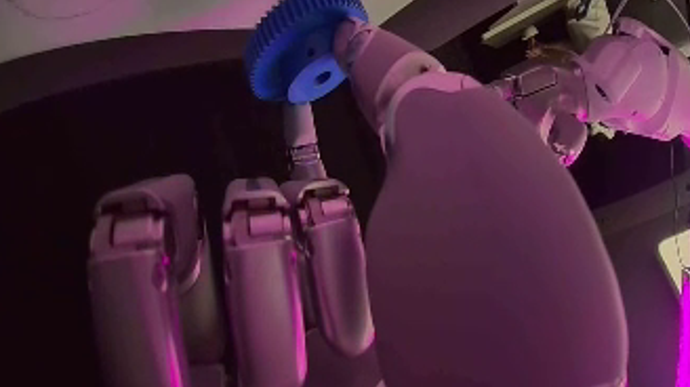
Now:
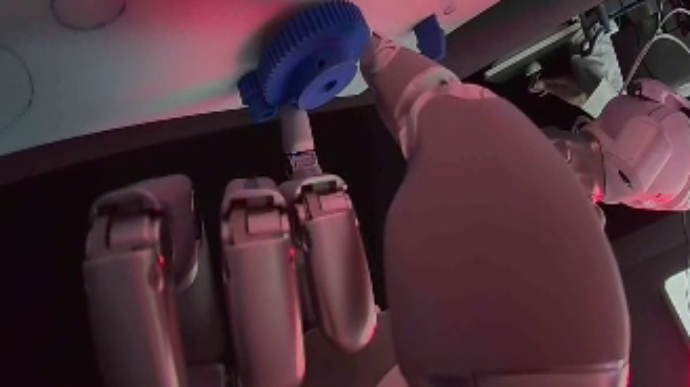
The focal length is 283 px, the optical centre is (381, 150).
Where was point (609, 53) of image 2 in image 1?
[603, 16]
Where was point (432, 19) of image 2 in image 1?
out of view
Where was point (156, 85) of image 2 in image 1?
out of view
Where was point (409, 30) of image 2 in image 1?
out of view
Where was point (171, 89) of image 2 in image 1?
out of view
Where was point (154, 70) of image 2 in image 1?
out of view
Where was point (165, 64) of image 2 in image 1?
out of view
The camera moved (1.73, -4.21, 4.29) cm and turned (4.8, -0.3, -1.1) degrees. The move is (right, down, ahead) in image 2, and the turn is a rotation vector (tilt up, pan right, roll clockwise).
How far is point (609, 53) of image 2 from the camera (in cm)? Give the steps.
In image 1: (603, 16)
Lens distortion: too large to triangulate
Estimated depth ~ 112.9 cm
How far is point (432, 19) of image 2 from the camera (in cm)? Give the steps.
In image 1: out of view, so can't triangulate
Estimated depth ~ 19.8 cm
